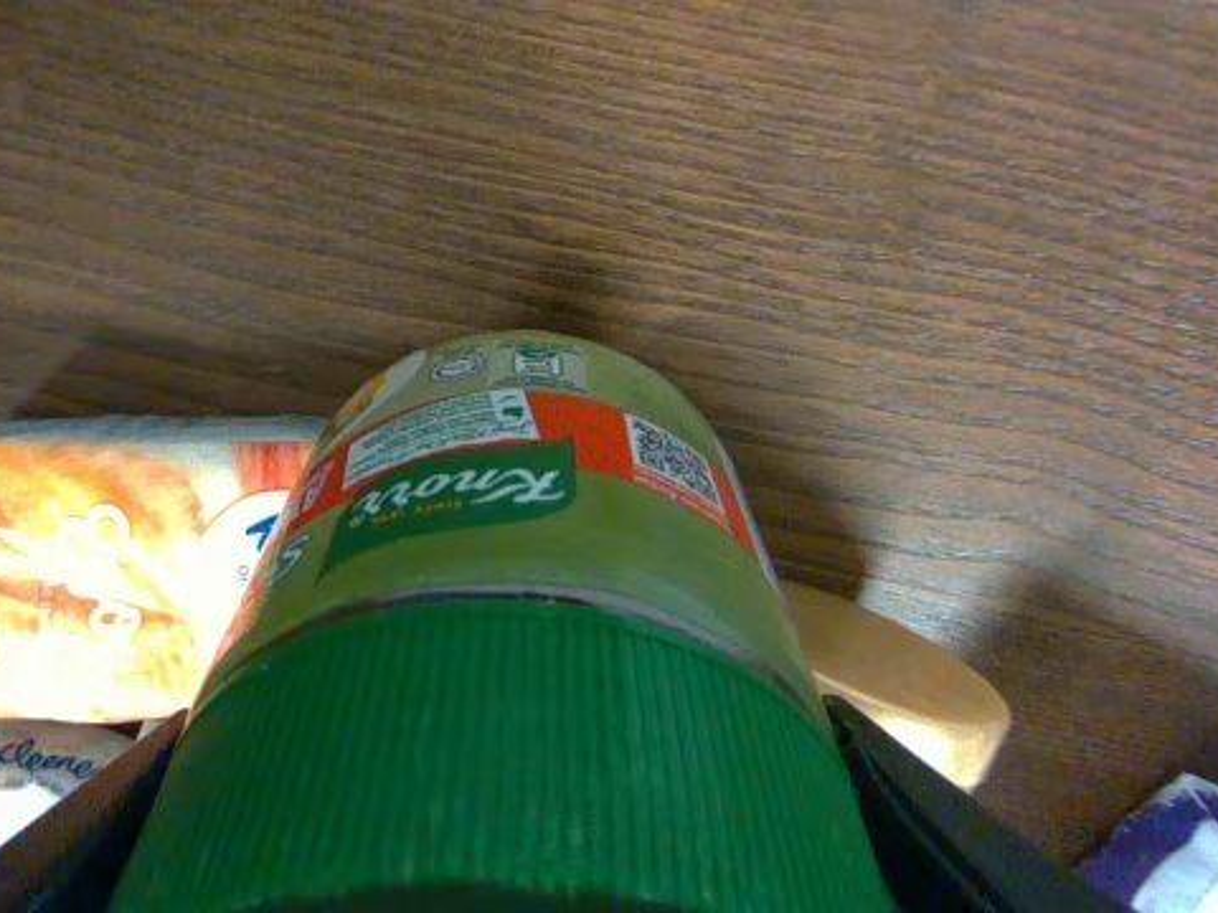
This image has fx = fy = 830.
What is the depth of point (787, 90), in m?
0.140
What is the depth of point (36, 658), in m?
0.144
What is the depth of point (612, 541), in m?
0.074
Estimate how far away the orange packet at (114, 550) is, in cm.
14.7
